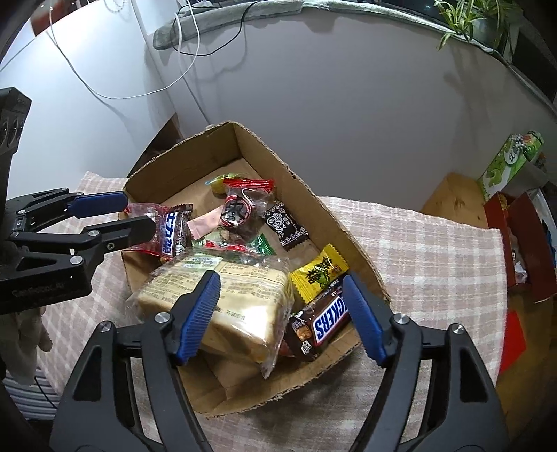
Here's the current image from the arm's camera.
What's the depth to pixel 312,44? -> 36.4 cm
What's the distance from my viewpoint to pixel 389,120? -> 48.3 cm
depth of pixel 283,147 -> 68.5 cm
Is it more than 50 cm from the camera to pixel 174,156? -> no
